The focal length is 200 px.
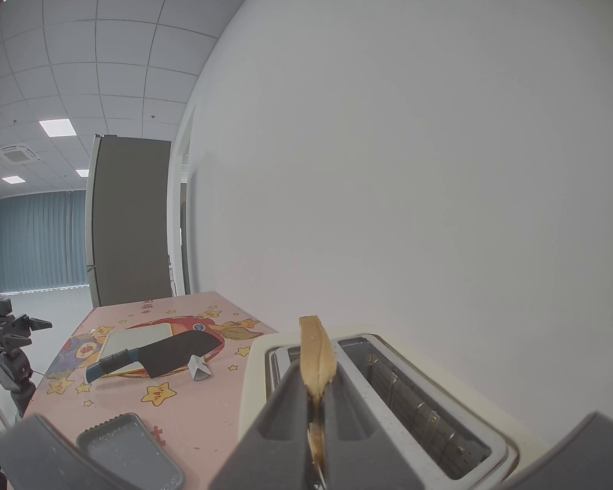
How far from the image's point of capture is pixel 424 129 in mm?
227

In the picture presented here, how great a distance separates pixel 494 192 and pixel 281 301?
1.528 ft

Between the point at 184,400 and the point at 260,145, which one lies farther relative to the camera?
the point at 260,145

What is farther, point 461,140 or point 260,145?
point 260,145

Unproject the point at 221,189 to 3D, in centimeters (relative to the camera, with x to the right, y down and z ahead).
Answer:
(-37.5, -24.6, 84.7)

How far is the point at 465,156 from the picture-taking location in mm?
190

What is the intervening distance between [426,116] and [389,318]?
0.292 m

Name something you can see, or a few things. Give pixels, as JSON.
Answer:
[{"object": "slice", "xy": [315, 363]}]

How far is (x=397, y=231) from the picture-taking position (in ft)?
0.868

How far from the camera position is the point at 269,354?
0.143 meters

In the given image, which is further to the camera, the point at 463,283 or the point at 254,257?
the point at 254,257

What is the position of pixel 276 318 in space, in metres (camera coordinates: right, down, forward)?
(-0.081, 0.195, 0.518)

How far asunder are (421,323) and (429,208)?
0.497 feet

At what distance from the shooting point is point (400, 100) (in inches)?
9.77

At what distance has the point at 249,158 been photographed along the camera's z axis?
2.049ft

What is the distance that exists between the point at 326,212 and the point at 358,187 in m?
0.081

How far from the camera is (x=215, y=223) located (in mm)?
904

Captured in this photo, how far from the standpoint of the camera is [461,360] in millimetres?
187
